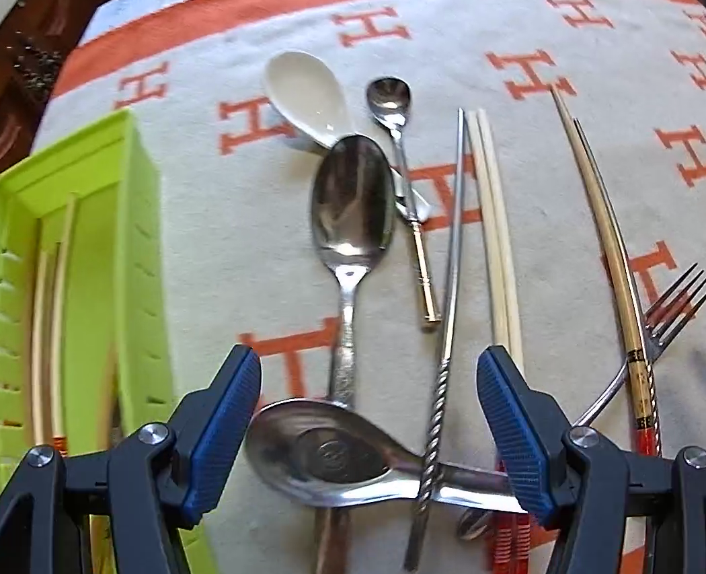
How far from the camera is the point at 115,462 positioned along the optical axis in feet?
0.220

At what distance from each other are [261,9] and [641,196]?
306 millimetres

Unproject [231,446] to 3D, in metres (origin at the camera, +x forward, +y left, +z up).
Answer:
(0.093, 0.030, -0.039)

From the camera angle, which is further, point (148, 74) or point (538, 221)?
point (148, 74)

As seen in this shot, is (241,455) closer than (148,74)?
Yes

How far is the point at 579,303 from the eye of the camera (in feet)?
0.565

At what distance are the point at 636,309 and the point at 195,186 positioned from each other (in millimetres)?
238

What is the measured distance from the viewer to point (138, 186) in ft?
0.611

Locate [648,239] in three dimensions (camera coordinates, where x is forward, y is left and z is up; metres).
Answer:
(0.177, -0.156, 0.021)

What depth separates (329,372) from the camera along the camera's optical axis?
176mm

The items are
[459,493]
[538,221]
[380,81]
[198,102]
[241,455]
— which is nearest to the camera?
[459,493]

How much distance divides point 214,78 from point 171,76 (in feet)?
0.136

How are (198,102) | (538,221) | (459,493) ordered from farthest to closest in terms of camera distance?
(198,102) > (538,221) > (459,493)

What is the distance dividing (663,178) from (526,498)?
0.699 ft

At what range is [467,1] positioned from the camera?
0.252 metres

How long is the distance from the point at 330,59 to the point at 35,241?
0.764 feet

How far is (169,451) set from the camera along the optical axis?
0.075 m

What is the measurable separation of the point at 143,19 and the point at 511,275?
38.5cm

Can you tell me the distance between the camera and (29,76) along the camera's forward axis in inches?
14.35

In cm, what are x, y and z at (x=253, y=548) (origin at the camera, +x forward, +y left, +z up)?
(15.3, 4.4, -11.6)

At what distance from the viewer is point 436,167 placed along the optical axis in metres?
0.204

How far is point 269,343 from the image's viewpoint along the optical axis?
0.183 meters

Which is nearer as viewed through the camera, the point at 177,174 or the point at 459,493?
the point at 459,493
